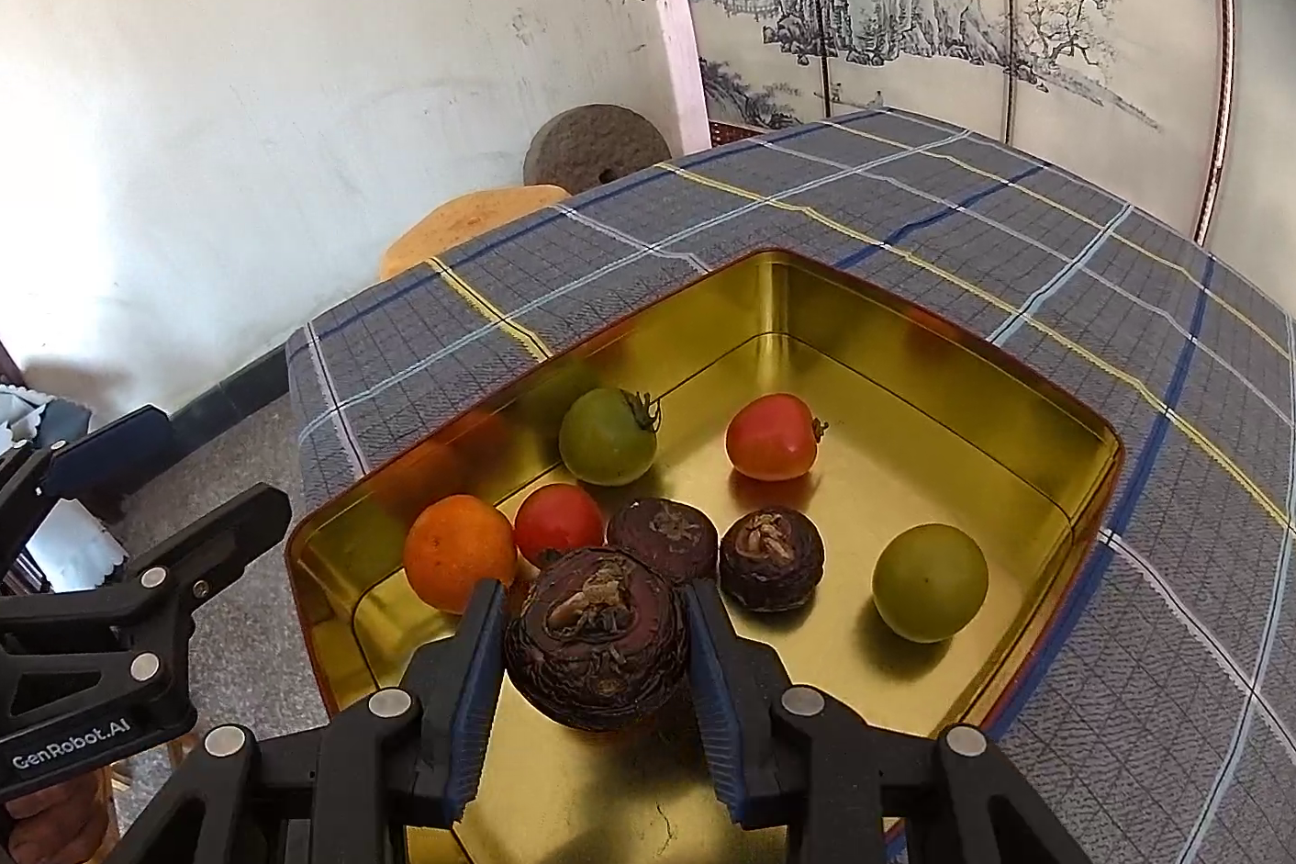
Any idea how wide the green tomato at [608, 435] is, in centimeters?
3.6 centimeters.
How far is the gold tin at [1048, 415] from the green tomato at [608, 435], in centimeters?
16.1 centimeters.
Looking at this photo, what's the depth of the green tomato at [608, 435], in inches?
7.8 inches.
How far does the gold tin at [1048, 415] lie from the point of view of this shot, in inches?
5.9 inches.
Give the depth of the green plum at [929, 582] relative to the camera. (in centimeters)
13.4 centimeters.
